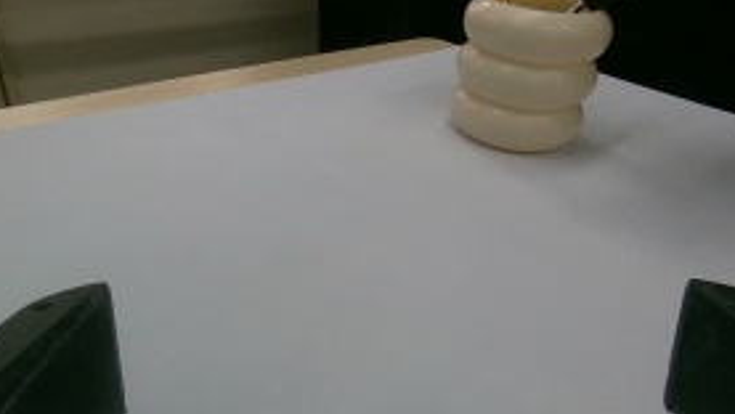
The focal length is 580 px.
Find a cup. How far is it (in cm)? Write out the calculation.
Position in the image: (534, 46)
Opposite edges: (460, 60), (594, 81)
Size in the image = √((594 - 460)² + (81 - 60)²) = 136 px
Real size ≈ 9.5 cm
Depth = focal length · real size / size in the image = 580 · 9.5 / 136 = 40.5 cm
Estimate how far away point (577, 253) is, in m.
0.323
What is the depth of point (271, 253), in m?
0.303
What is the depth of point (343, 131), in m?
0.441
